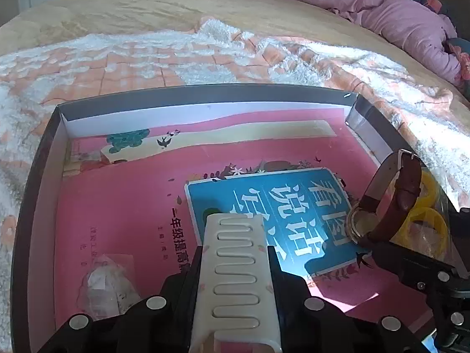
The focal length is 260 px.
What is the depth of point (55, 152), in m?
0.156
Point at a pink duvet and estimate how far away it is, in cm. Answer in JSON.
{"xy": [401, 19], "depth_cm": 67.8}
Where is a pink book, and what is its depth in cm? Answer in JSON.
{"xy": [134, 195], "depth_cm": 16.3}
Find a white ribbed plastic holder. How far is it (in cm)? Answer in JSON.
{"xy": [238, 283], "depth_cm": 8.4}
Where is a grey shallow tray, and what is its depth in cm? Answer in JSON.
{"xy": [38, 161], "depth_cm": 12.9}
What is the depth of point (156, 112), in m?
0.201
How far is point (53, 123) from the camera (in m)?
0.154
